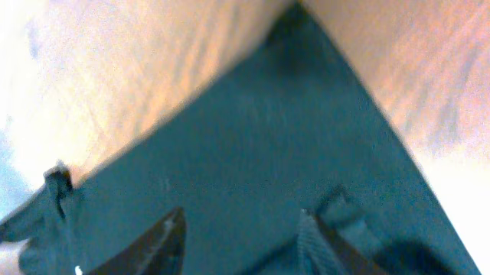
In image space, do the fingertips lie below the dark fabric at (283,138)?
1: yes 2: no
1

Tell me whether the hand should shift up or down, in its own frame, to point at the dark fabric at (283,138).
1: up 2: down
2

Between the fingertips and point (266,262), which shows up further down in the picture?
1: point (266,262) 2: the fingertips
1

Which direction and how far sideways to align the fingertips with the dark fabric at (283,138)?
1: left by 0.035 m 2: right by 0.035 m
2

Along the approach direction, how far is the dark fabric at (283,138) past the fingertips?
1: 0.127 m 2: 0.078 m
1

